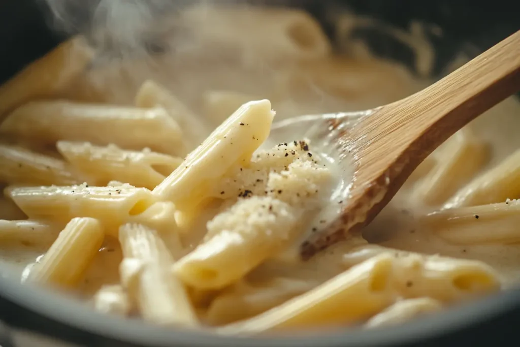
How far does the penne pasta at 329,301 lie from the point of view of this shot?
Around 194 millimeters.
How much jaw opening does the penne pasta at 329,301 require?
Around 10 millimeters.
